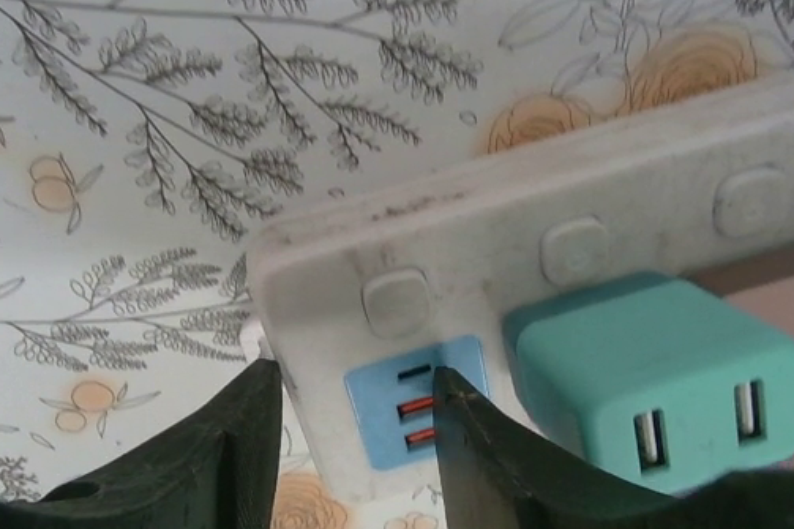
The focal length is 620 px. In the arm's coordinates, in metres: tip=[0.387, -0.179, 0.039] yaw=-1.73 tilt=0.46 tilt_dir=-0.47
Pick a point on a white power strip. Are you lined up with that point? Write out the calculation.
White power strip: pixel (730, 174)
Going straight down, the gripper lands at: (355, 374)
Error right in the picture ≈ 0.085 m
Error up in the picture ≈ 0.046 m
Picture right, in the arm's axes = (cos(yaw), sin(yaw)) = (cos(-1.73), sin(-1.73)) = (-0.159, -0.987)
Picture up, in the arm's axes = (-sin(yaw), cos(yaw)) = (0.987, -0.159)
Move = error right × picture right + error up × picture up = 0.085 × (-0.159, -0.987) + 0.046 × (0.987, -0.159) = (0.032, -0.091) m
Target = tip + move = (0.387, -0.179) + (0.032, -0.091) = (0.419, -0.270) m
Length of the move = √(0.032² + (-0.091)²) = 0.096 m
Lined up (within 0.02 m)? 0.096 ≥ 0.02, so no
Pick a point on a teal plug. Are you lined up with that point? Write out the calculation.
Teal plug: pixel (649, 376)
Going straight down, the gripper lands at: (355, 374)
Error right in the picture ≈ 0.045 m
Error up in the picture ≈ 0.021 m
Picture right, in the arm's axes = (cos(yaw), sin(yaw)) = (cos(-1.73), sin(-1.73)) = (-0.159, -0.987)
Picture up, in the arm's axes = (-sin(yaw), cos(yaw)) = (0.987, -0.159)
Move = error right × picture right + error up × picture up = 0.045 × (-0.159, -0.987) + 0.021 × (0.987, -0.159) = (0.014, -0.048) m
Target = tip + move = (0.387, -0.179) + (0.014, -0.048) = (0.401, -0.227) m
Length of the move = √(0.014² + (-0.048)²) = 0.050 m
Lined up (within 0.02 m)? 0.050 ≥ 0.02, so no
